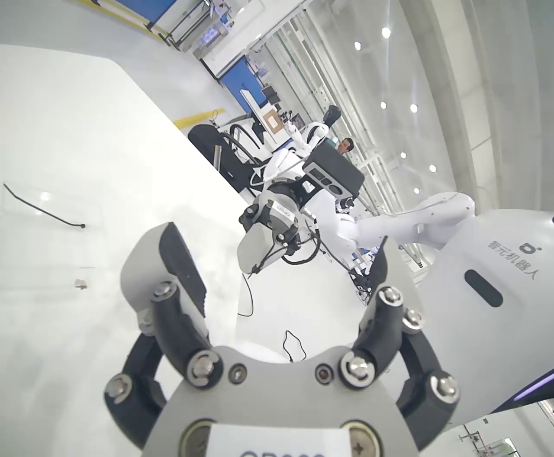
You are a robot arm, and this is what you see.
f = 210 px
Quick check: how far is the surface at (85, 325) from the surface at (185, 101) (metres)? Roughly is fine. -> 3.3 m.
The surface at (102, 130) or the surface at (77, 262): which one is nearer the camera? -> The surface at (77, 262).
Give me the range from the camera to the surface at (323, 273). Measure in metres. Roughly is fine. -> 3.4 m.
